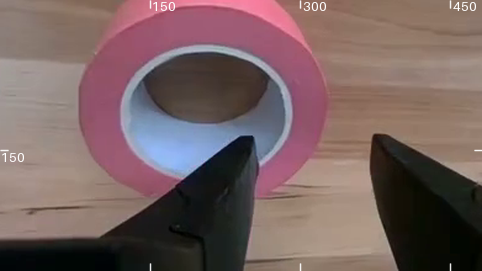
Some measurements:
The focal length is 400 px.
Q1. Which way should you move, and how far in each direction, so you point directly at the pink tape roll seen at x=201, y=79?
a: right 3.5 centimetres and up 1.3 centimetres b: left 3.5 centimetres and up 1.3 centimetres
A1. b

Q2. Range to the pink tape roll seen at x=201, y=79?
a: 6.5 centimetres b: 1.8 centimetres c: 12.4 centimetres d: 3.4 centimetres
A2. c

